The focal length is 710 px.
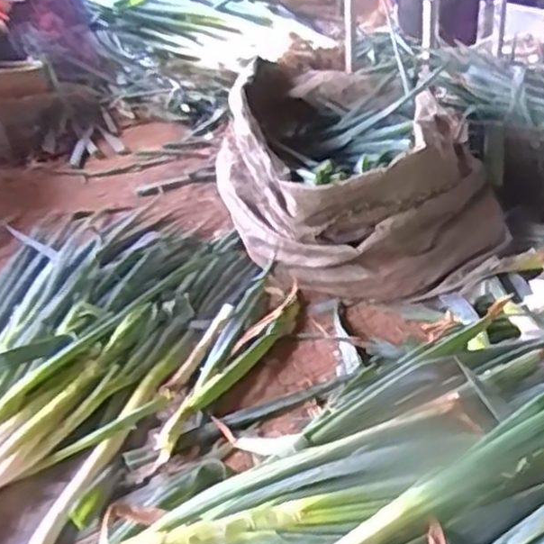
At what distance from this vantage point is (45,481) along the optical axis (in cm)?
115.6

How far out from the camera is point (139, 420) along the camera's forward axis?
123.9 cm

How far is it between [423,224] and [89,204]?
3.163 ft

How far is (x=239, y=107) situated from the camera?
160.2 cm

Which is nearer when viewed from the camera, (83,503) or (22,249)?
(83,503)

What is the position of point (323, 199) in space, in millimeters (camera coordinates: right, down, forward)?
(103, -139, 1387)

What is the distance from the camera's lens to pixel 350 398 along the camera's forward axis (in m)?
1.031

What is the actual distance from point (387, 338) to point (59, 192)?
3.724 ft

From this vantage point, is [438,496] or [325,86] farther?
[325,86]

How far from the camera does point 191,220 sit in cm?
192.0

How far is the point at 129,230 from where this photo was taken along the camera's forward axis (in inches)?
70.23

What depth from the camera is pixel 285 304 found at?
1.543m

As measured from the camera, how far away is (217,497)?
34.53 inches

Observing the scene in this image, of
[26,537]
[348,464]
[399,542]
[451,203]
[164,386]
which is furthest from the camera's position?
[451,203]

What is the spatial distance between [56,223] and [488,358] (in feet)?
3.926

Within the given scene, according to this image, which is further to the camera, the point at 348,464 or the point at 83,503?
the point at 83,503

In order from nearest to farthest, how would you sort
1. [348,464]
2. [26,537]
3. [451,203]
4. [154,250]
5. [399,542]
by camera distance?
[399,542] < [348,464] < [26,537] < [451,203] < [154,250]

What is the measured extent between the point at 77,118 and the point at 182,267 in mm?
1114

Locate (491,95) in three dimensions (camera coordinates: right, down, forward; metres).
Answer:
(0.545, -0.441, 1.734)

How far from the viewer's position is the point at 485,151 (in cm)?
172.4

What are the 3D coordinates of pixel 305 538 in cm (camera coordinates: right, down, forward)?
(4.0, 31.1, 82.6)

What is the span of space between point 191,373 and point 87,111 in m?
1.466

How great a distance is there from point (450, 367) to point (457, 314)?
0.378 metres
